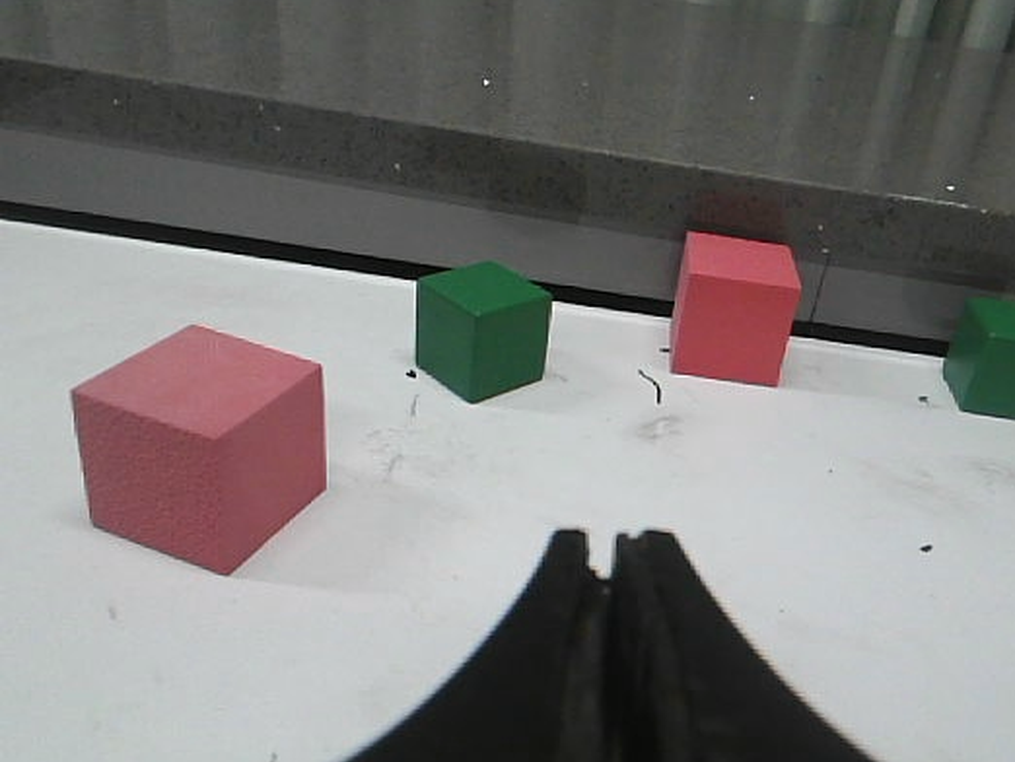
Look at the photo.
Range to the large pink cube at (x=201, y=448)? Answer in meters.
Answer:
About 0.314m.
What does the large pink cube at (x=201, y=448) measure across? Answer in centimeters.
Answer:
Close to 9.5cm.
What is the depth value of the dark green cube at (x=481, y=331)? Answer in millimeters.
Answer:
It's about 442mm away.
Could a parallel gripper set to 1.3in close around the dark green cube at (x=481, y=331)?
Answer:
no
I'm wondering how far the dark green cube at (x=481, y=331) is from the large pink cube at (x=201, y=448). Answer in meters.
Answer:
It comes to 0.154m.
